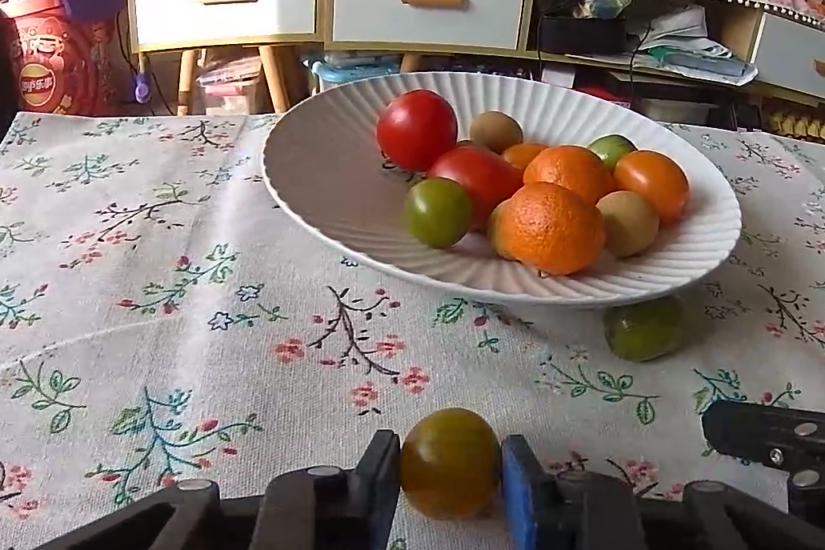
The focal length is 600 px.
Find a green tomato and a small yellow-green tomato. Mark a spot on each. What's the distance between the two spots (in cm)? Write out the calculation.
Green tomato: pixel (439, 213), depth ~ 22.3 cm
Small yellow-green tomato: pixel (449, 465), depth ~ 13.9 cm
Gap across the image ~ 7.4 cm
Depth gap = 22.3 - 13.9 = 8.4 cm
Straight-line distance = sqrt(gap across the image**2 + depth gap**2) = sqrt(7.4**2 + 8.4**2) = 11.2 cm
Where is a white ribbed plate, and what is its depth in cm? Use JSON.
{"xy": [323, 179], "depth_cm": 24.5}
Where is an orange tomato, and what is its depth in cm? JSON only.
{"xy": [653, 183], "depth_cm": 23.5}
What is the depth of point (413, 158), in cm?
25.8
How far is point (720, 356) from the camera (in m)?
0.219
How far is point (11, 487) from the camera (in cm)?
14.3
